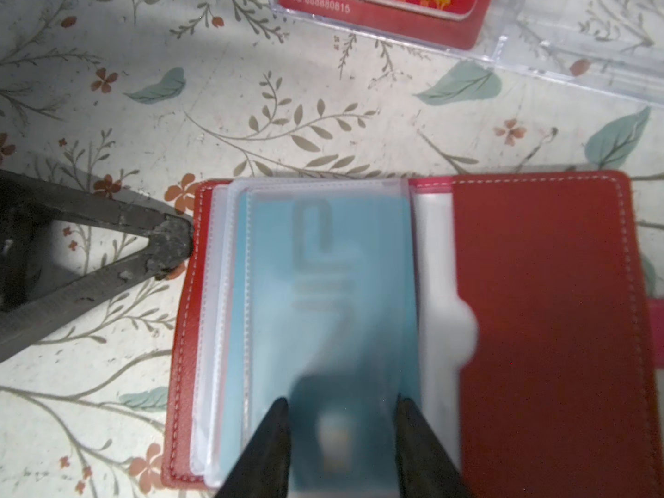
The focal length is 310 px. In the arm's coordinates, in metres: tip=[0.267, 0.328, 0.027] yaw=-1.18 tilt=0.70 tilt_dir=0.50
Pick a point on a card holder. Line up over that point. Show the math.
Card holder: at (542, 328)
Where the gripper would land: (341, 416)
Offset right in the picture ≈ 0.064 m
Offset up in the picture ≈ 0.023 m
Picture right, in the arm's axes = (cos(yaw), sin(yaw)) = (cos(-1.18), sin(-1.18)) = (0.381, -0.925)
Picture up, in the arm's axes = (-sin(yaw), cos(yaw)) = (0.925, 0.381)
Move = offset right × picture right + offset up × picture up = 0.064 × (0.381, -0.925) + 0.023 × (0.925, 0.381) = (0.046, -0.050) m
Target = tip + move = (0.267, 0.328) + (0.046, -0.050) = (0.313, 0.278) m
Distance to move = √(0.046² + (-0.050)²) = 0.068 m
Lined up already (within 0.02 m)? 0.068 ≥ 0.02, so no
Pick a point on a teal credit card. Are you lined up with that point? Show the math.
Teal credit card: at (330, 280)
Where the gripper would land: (341, 416)
Offset right in the picture ≈ -0.003 m
Offset up in the picture ≈ 0.038 m
Picture right, in the arm's axes = (cos(yaw), sin(yaw)) = (cos(-1.18), sin(-1.18)) = (0.381, -0.925)
Picture up, in the arm's axes = (-sin(yaw), cos(yaw)) = (0.925, 0.381)
Move = offset right × picture right + offset up × picture up = -0.003 × (0.381, -0.925) + 0.038 × (0.925, 0.381) = (0.034, 0.017) m
Target = tip + move = (0.267, 0.328) + (0.034, 0.017) = (0.301, 0.345) m
Distance to move = √(0.034² + 0.017²) = 0.038 m
Lined up (within 0.02 m)? 0.038 ≥ 0.02, so no
